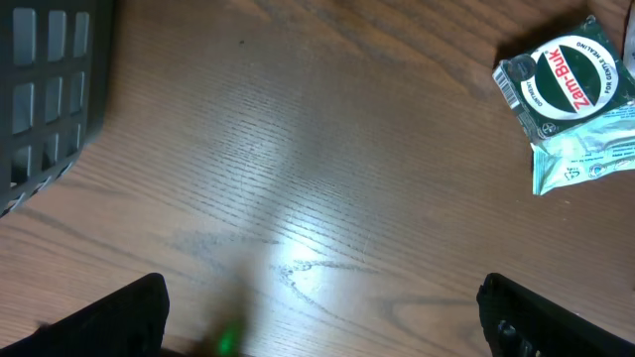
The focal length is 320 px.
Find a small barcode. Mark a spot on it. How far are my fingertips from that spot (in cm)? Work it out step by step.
Where the fingertips would meet: pixel (316, 293), depth ~ 9.5 cm
Small barcode: pixel (503, 83), depth ~ 23.0 cm
Forward = object depth - fingertip depth = 23.0 - 9.5 = 13.5 cm
Right of the fingertips ~ 13.3 cm
Down from the fingertips ~ -10.3 cm
Distance = sqrt(forward**2 + right**2 + down**2) = sqrt(13.5**2 + 13.3**2 + (-10.3)**2) = 21.6 cm
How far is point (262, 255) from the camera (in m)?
0.32
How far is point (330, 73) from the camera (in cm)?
24.9
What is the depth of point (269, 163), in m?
0.28
